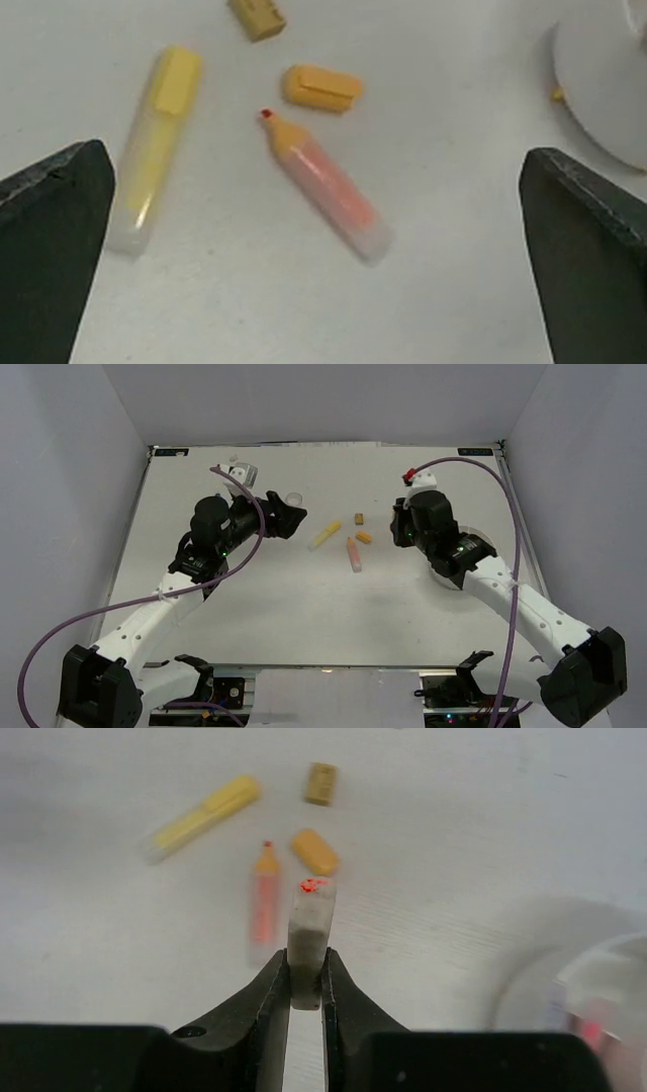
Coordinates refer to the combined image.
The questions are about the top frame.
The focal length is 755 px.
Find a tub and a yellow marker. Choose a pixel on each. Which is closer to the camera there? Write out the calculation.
Tub: pixel (615, 81), depth ~ 48.9 cm
Yellow marker: pixel (154, 121), depth ~ 39.6 cm
Compare the depths: 39.6 < 48.9
Closer to the camera: yellow marker
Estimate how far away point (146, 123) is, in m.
0.40
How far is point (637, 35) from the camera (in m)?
0.47
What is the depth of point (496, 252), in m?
0.47
